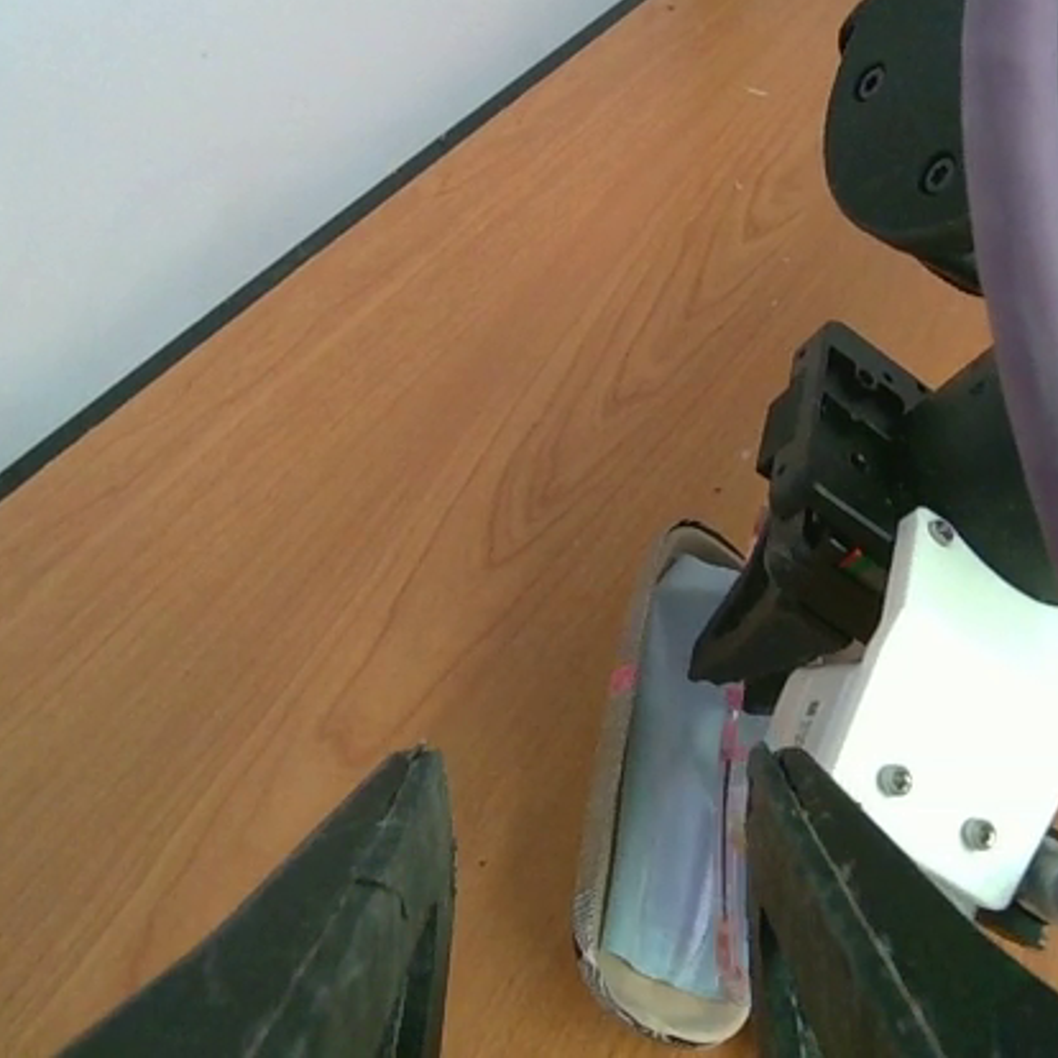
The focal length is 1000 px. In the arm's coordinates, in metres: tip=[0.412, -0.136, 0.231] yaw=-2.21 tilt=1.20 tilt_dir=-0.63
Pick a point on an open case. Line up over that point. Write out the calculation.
Open case: at (637, 650)
Going straight down, the gripper lands: below the picture
Error right in the picture: about 0.005 m
Error up in the picture: about 0.127 m
Picture right, in the arm's axes = (cos(yaw), sin(yaw)) = (cos(-2.21), sin(-2.21)) = (-0.597, -0.803)
Picture up, in the arm's axes = (-sin(yaw), cos(yaw)) = (0.803, -0.597)
Move = error right * picture right + error up * picture up = 0.005 * (-0.597, -0.803) + 0.127 * (0.803, -0.597) = (0.099, -0.080) m
New position = tip + move = (0.412, -0.136) + (0.099, -0.080) = (0.511, -0.216) m
Distance to move = sqrt(0.099^2 + (-0.080)^2) = 0.127 m
Lined up before moving (within 0.02 m)? 0.127 >= 0.02, so no
